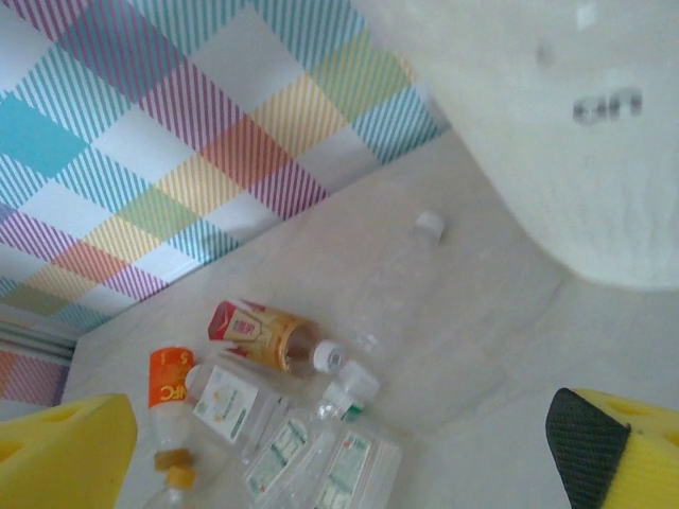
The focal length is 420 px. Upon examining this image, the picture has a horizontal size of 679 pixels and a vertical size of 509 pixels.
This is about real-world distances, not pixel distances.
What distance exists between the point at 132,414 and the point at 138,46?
0.432 metres

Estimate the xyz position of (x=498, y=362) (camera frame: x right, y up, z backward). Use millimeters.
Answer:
(144, -93, -365)

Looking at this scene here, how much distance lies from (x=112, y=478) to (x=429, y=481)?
1.088 ft

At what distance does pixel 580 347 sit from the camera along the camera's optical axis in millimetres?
333

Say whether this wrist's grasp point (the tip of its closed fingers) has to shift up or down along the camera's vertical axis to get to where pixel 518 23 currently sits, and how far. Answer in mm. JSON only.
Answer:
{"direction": "up", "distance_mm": 115}

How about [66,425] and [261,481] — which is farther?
[261,481]

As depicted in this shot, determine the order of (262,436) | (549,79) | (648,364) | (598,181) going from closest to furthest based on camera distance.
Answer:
(549,79) → (598,181) → (648,364) → (262,436)

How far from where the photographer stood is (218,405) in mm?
467

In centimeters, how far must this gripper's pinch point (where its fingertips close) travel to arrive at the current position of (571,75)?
14.7

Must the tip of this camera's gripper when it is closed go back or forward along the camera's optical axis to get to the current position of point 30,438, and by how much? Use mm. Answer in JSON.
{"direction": "back", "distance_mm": 24}

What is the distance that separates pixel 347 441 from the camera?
350mm

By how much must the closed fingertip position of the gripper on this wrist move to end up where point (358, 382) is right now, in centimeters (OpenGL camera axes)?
(2.1, -8.3, -29.6)

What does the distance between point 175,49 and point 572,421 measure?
0.464 meters

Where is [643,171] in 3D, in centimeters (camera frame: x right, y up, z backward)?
(14.2, 3.9, -19.0)

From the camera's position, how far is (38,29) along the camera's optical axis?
0.391 metres

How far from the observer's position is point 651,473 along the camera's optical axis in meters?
0.065

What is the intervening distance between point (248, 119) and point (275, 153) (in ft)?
0.195

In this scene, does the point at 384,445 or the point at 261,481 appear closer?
the point at 384,445

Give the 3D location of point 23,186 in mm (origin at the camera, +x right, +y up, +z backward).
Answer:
(-406, 91, -539)

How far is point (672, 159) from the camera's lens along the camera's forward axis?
178mm

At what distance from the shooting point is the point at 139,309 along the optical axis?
2.496 ft

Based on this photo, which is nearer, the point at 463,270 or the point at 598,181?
the point at 598,181

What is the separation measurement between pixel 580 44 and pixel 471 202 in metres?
0.321

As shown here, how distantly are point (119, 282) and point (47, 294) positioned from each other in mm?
136

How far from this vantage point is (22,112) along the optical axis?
1.499ft

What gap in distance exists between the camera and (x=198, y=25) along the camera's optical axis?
40.4cm

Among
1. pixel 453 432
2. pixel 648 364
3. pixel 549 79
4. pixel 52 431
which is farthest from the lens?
pixel 453 432
